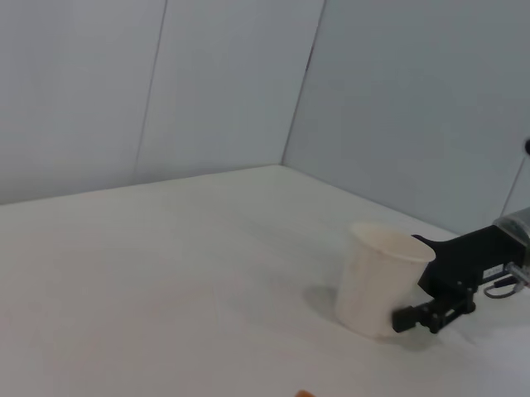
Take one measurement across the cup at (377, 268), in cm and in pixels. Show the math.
True span ≈ 9.9 cm
Edges: (348, 329), (397, 230)
Span in pixels = √((397 - 348)² + (329 - 230)²) = 110 px
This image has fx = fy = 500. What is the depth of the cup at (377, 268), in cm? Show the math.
Depth = focal length · true span / span in pixels = 500 · 9.9 / 110 = 45.0 cm
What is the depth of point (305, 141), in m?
0.948
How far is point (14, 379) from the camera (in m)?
0.276
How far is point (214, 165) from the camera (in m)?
0.785
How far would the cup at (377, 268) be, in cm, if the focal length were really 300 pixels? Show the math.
Depth = focal length · true span / span in pixels = 300 · 9.9 / 110 = 27.0 cm
